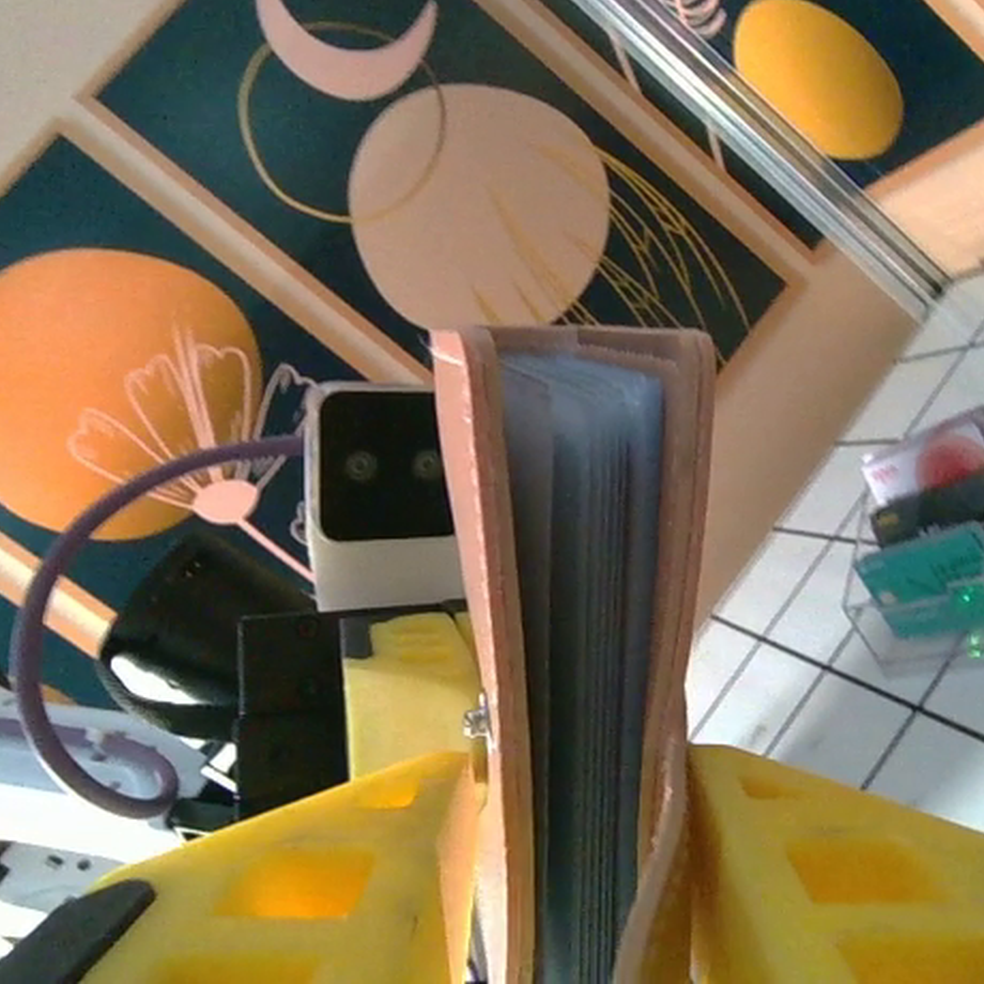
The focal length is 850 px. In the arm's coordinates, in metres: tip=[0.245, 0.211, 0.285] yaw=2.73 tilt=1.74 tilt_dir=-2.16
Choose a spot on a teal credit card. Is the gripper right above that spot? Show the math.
Teal credit card: at (944, 582)
Where the gripper would land: (574, 791)
Gap right in the picture: about 0.061 m
Gap up in the picture: about 0.353 m
Picture right, in the arm's axes = (cos(yaw), sin(yaw)) = (cos(2.73), sin(2.73)) = (-0.916, 0.400)
Picture up, in the arm's axes = (-sin(yaw), cos(yaw)) = (-0.400, -0.916)
Move = gap right * picture right + gap up * picture up = 0.061 * (-0.916, 0.400) + 0.353 * (-0.400, -0.916) = (-0.197, -0.299) m
Goal = tip + move = (0.245, 0.211) + (-0.197, -0.299) = (0.048, -0.088) m
Distance to move = sqrt((-0.197)^2 + (-0.299)^2) = 0.358 m
Lined up (within 0.02 m)? 0.358 >= 0.02, so no
